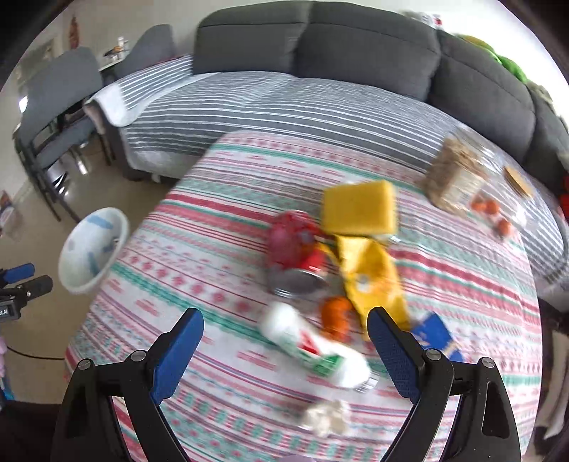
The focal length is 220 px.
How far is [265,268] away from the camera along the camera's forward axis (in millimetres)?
249

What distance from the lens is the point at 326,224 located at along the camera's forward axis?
255 mm

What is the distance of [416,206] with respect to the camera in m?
0.312

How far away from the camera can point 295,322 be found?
0.179 meters

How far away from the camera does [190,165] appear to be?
613mm

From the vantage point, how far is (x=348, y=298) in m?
0.228

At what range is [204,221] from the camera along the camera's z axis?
28.9 cm

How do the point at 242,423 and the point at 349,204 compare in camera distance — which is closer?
the point at 242,423

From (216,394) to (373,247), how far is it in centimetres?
22.9

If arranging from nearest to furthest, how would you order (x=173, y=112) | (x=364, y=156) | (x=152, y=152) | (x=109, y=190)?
(x=364, y=156)
(x=173, y=112)
(x=152, y=152)
(x=109, y=190)

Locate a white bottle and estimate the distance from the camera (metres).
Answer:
[313,347], 0.166 metres

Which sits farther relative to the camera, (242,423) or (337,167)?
(337,167)

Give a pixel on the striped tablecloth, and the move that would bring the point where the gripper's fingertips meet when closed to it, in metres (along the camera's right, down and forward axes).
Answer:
(213, 248), offset (-0.091, -0.038, 0.134)

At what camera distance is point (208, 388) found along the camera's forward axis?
0.169 metres

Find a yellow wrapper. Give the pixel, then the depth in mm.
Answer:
[373, 276], 223 mm

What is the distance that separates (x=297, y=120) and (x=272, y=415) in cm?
50.9

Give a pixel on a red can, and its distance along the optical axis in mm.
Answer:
(294,255), 212 mm

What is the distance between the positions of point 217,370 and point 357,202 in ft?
0.757

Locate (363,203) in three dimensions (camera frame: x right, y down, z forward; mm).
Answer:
(87, -52, 233)

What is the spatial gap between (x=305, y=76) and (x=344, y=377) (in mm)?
981

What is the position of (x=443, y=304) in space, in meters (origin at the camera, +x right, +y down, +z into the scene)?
(0.195, 0.067, 0.216)
